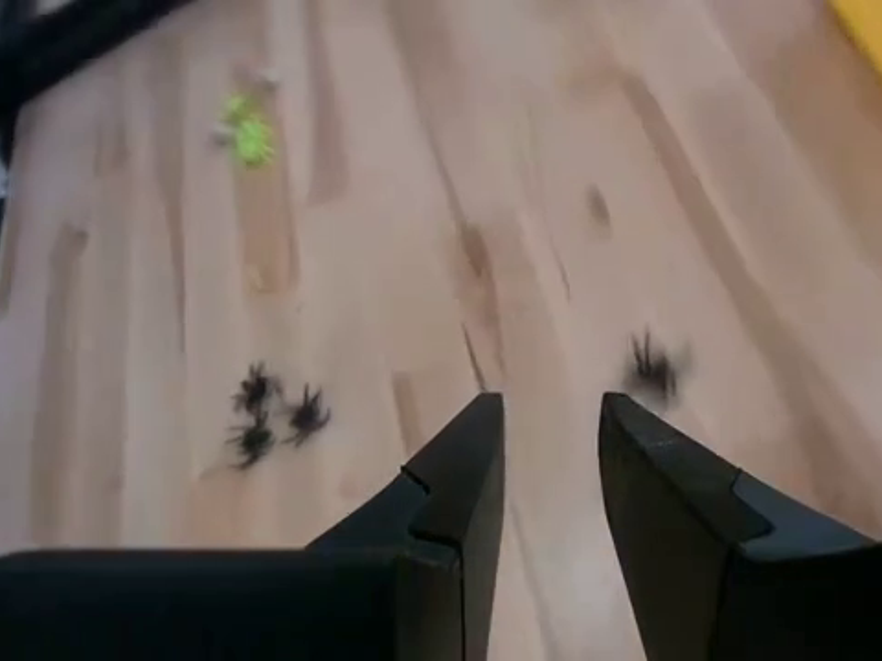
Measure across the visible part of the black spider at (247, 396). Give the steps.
Real size ≈ 2.6 cm
Endpoints: (235, 409), (269, 376)
Apparent size = sqrt((269 - 235)^2 + (409 - 376)^2) = 47 px
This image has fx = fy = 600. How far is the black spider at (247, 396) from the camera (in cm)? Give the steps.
Depth = focal length * real size / apparent size = 600 * 2.6 / 47 = 33.2 cm
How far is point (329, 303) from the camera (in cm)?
33.3
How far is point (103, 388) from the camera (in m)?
0.373
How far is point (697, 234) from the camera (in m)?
0.272
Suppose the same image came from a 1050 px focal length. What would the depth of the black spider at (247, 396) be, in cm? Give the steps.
Depth = focal length * real size / apparent size = 1050 * 2.6 / 47 = 58.1 cm
